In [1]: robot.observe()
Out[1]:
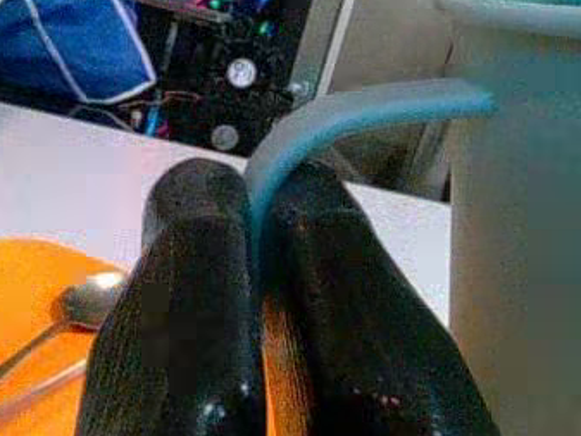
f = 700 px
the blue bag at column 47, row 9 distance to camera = 33 inches
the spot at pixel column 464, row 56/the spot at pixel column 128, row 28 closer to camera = the spot at pixel column 464, row 56
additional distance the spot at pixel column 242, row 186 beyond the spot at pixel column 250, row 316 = 1 inch
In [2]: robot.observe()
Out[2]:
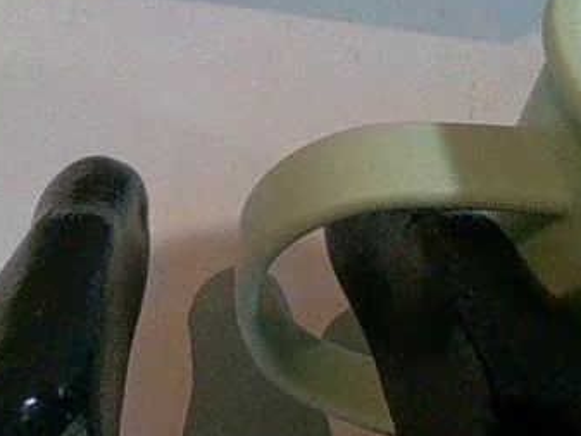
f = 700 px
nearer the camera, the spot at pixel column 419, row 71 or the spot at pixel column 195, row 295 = the spot at pixel column 195, row 295
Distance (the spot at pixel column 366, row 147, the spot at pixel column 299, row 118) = 4 inches
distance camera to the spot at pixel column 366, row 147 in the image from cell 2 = 3 inches
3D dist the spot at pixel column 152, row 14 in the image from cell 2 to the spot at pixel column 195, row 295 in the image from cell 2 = 4 inches
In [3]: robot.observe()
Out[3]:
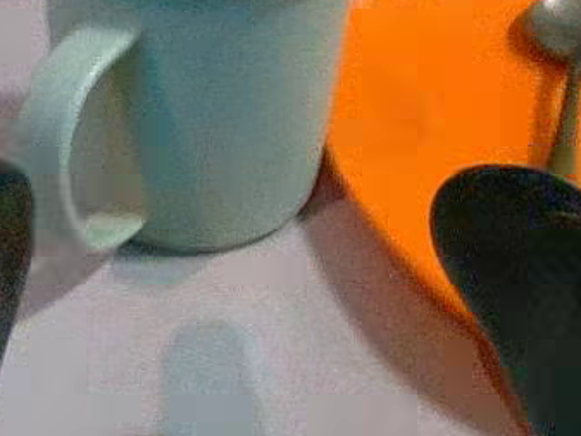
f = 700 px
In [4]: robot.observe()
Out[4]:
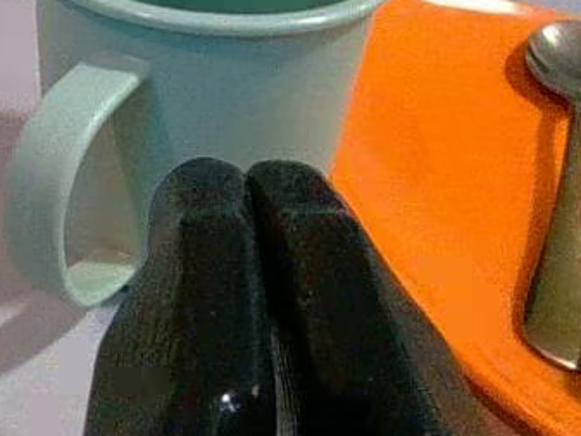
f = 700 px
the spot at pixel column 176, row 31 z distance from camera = 5 inches
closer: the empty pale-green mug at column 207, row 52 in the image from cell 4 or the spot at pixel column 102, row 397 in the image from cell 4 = the spot at pixel column 102, row 397 in the image from cell 4
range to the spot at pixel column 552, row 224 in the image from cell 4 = 9 inches
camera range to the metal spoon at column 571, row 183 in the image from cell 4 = 9 inches
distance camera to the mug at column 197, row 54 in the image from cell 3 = 6 inches
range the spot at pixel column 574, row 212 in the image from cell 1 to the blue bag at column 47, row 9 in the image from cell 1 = 34 inches
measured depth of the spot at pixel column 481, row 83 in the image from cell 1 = 4 inches
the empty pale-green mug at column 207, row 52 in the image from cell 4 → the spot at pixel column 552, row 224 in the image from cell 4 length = 5 inches
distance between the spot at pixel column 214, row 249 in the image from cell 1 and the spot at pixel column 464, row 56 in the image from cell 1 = 2 inches
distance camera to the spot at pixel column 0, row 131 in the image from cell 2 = 7 inches
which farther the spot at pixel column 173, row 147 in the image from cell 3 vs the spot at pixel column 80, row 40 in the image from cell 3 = the spot at pixel column 173, row 147 in the image from cell 3
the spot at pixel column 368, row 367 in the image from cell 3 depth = 7 inches
